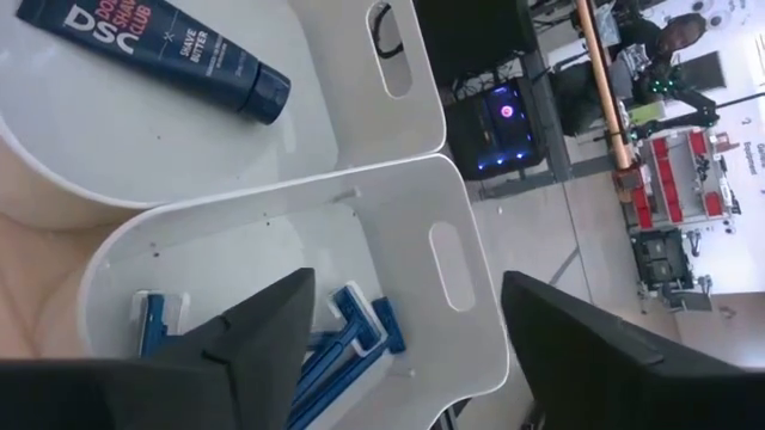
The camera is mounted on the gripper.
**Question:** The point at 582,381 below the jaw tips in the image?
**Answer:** Yes

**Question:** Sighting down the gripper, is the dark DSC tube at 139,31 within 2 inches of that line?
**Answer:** No

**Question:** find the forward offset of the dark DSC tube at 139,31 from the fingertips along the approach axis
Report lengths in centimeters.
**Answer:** 8.5 centimeters

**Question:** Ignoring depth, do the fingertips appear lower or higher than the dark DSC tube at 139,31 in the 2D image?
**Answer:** Lower

